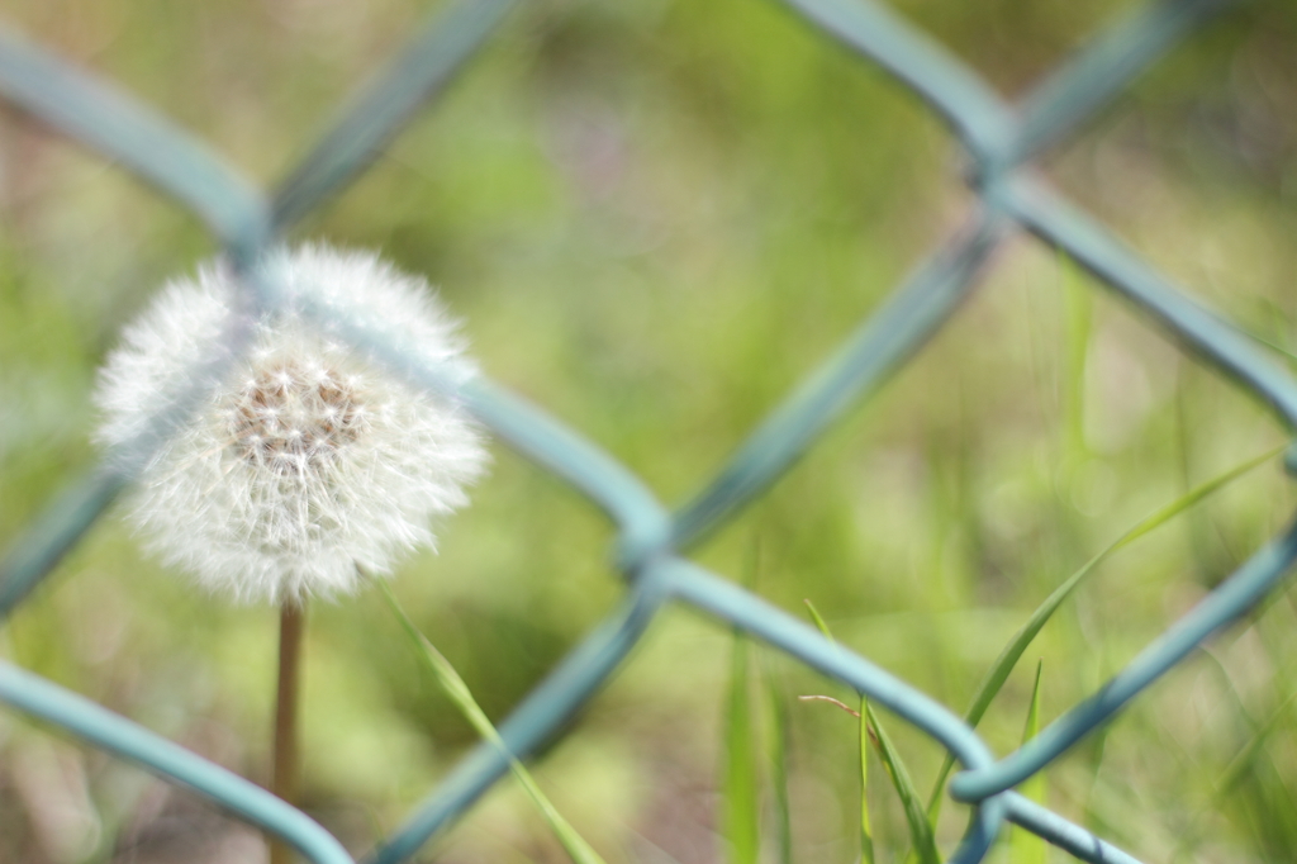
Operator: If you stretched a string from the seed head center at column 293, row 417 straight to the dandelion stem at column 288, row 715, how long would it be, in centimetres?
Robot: approx 3.4cm
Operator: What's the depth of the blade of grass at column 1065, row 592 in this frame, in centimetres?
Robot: Its depth is about 16.1cm.
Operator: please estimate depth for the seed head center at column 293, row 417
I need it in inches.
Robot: The depth is 6.9in.
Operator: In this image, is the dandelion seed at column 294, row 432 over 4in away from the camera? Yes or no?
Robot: Yes
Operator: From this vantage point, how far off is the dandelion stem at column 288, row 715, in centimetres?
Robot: It's about 17.3cm away.
